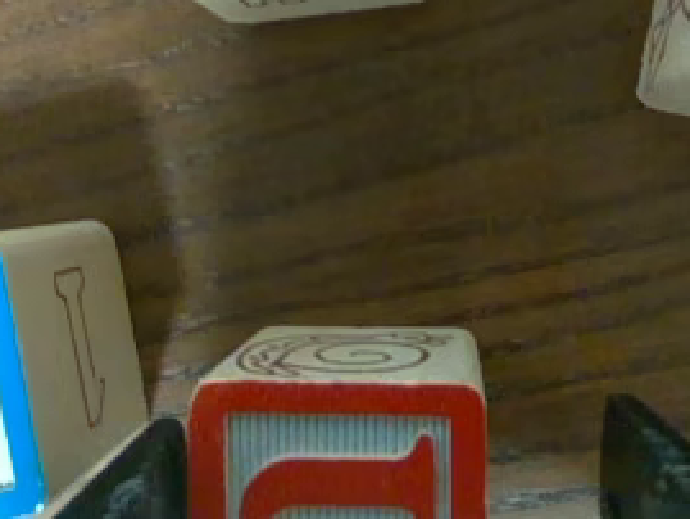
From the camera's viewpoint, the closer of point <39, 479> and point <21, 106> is point <39, 479>.
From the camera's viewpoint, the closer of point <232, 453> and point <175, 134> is point <232, 453>.
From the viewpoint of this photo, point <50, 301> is 4 inches away.
